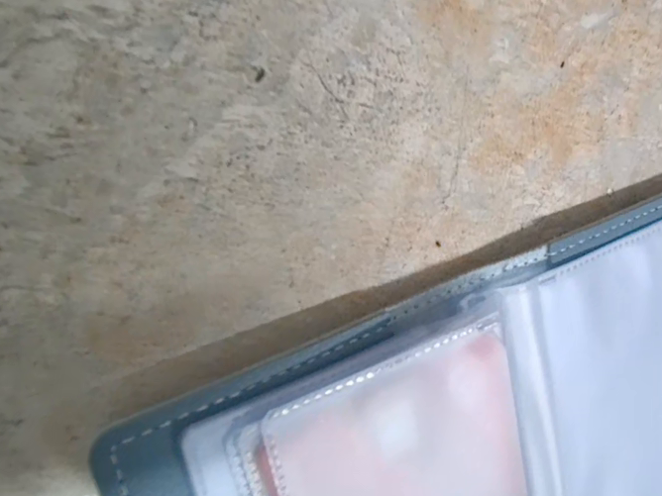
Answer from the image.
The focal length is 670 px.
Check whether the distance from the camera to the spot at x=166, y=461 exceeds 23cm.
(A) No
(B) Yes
(A) No
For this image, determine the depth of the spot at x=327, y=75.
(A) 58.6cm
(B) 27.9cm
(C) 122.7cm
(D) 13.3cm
(D) 13.3cm
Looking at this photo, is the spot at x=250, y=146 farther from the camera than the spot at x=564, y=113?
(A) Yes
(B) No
(B) No
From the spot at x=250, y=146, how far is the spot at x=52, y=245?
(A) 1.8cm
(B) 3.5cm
(B) 3.5cm
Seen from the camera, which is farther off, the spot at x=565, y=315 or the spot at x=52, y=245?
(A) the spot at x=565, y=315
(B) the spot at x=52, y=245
(A) the spot at x=565, y=315
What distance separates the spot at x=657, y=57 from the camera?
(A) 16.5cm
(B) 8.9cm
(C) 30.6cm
(A) 16.5cm
